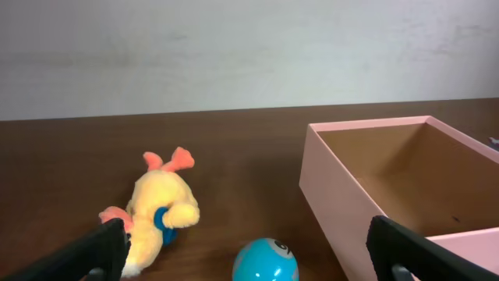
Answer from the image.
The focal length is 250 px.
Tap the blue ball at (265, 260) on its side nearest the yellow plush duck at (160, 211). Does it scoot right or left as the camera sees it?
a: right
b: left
a
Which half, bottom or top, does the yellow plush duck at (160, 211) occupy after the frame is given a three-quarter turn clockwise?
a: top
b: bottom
b
